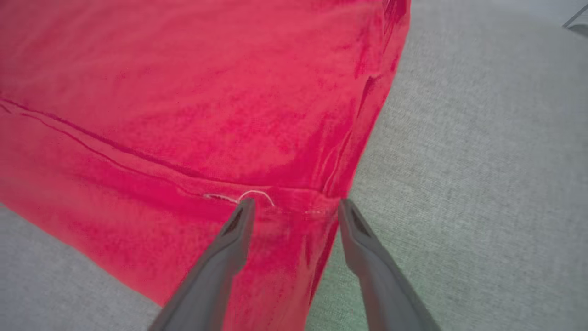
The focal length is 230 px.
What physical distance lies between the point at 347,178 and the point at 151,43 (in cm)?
16.3

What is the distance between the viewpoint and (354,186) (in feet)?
0.439

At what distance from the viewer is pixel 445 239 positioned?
0.417 ft

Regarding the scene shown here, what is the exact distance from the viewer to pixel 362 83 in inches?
5.71

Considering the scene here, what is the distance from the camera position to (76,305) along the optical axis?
12.3 cm

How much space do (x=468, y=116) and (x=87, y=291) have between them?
10.15 inches

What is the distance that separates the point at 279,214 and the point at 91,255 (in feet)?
0.362

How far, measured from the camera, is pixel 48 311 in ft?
0.403

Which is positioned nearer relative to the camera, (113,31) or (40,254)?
(40,254)

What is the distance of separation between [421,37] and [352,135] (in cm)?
10.8

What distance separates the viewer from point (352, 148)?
134mm

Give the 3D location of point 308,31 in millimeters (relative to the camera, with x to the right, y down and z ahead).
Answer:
(10, -93, 158)

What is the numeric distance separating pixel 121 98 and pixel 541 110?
292 millimetres

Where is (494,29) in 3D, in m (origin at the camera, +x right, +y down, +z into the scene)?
(0.168, -0.113, 0.182)

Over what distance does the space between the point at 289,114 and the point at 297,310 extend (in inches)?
4.25

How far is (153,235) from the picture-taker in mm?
124

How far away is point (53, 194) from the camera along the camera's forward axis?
0.426 feet

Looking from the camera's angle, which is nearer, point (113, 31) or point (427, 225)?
point (427, 225)

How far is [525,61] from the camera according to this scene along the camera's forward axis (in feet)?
0.559

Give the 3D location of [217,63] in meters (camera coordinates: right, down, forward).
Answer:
(-0.050, -0.068, 0.152)
